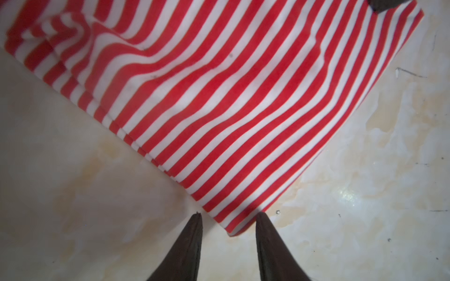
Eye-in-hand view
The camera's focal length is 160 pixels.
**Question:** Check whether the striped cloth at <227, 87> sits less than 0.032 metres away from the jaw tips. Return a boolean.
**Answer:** False

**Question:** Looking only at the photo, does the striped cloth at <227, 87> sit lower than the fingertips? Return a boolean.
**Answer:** False

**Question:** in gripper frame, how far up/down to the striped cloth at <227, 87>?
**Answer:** Up by 0.072 metres

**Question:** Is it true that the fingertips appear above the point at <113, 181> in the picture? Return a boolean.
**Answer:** False

